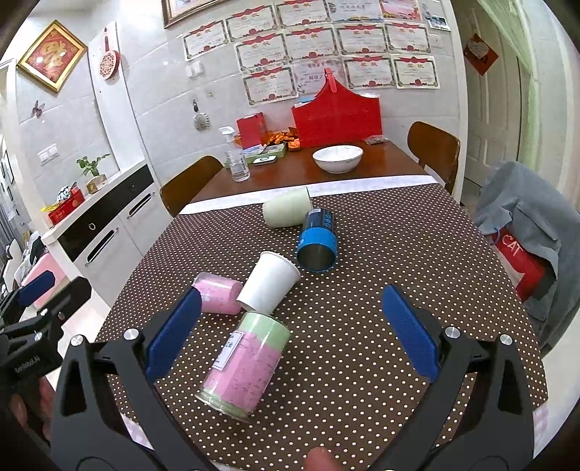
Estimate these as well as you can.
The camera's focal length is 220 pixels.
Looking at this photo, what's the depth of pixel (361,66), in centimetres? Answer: 91.8
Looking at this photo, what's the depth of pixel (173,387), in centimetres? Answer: 23.2
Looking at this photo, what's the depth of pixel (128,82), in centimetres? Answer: 100.1
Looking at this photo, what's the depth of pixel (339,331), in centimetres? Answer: 28.0
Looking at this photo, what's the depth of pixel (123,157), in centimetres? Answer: 130.9
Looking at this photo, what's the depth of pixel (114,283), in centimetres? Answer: 96.7
